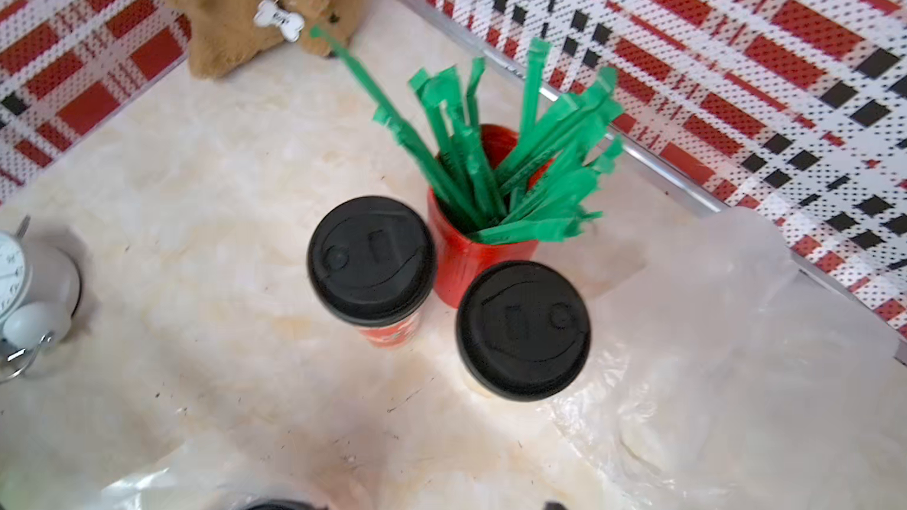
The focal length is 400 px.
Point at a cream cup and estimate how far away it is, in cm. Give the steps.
Position in the image: (523, 329)
Edges: (455, 331), (591, 331)
Size in pixels = 591 − 455 = 136 px
Physical size ≈ 8.6 cm
Depth = focal length × physical size ÷ size in pixels = 400 × 8.6 ÷ 136 = 25.3 cm
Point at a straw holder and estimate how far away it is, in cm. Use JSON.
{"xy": [476, 255], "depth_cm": 30.5}
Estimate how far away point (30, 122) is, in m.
0.49
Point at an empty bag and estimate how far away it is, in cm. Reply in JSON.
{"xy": [730, 329], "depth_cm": 44.2}
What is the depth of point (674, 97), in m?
0.47
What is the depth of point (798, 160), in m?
0.43
